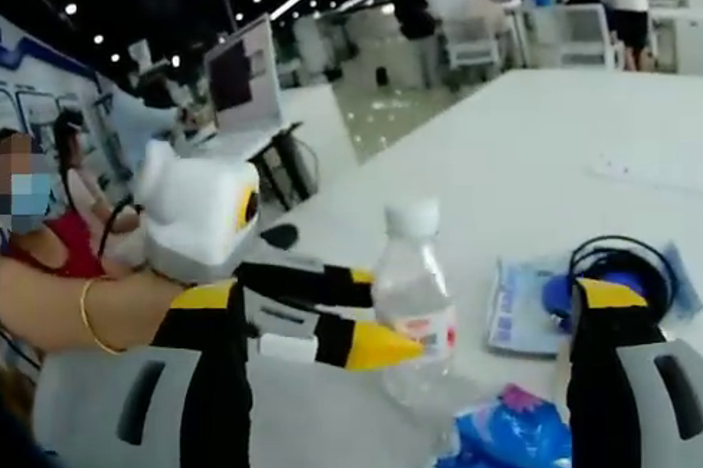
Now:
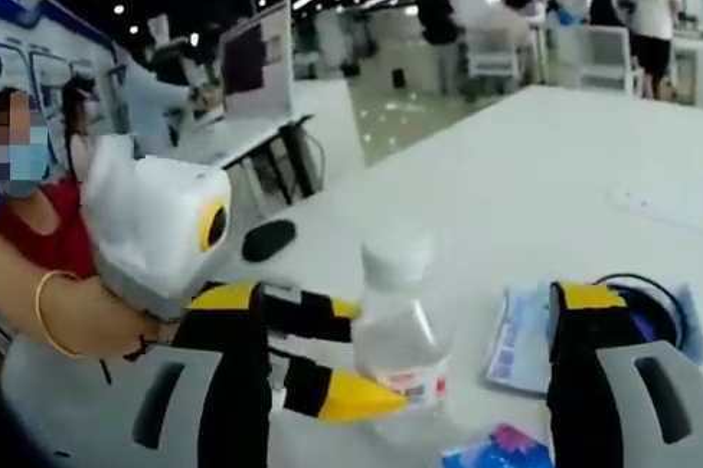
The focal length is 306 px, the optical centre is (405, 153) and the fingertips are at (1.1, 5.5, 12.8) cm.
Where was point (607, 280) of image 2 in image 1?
[593, 242]
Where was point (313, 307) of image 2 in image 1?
[333, 279]
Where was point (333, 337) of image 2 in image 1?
[353, 304]
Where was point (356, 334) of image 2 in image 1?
[376, 294]
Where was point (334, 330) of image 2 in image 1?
[354, 298]
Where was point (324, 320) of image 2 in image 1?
[345, 289]
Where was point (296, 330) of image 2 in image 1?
[319, 300]
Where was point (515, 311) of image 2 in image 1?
[508, 280]
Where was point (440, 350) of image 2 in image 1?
[448, 298]
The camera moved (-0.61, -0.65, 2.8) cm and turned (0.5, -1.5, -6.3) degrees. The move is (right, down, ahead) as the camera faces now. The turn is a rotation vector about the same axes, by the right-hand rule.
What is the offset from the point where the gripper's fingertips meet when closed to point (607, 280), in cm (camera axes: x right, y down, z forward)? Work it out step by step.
In image 1: (593, 242)
Lens distortion: too large to triangulate
Estimated depth ≈ 25.3 cm
Right of the camera ≈ 21.5 cm
Down from the camera ≈ 13.5 cm
From the fingertips = (right, down, depth) − fingertips = (21.5, 13.5, 25.3) − (1.1, 5.5, 12.8) = (20.4, 8.0, 12.5) cm
Between the fingers? no
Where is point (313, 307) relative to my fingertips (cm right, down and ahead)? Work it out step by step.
In image 1: (333, 279)
Lens distortion: too large to triangulate
Estimated depth ≈ 17.2 cm
Right of the camera ≈ -5.9 cm
Down from the camera ≈ 9.9 cm
From the fingertips = (right, down, depth) − fingertips = (-5.9, 9.9, 17.2) − (1.1, 5.5, 12.8) = (-7.0, 4.4, 4.4) cm
Between the fingers? no
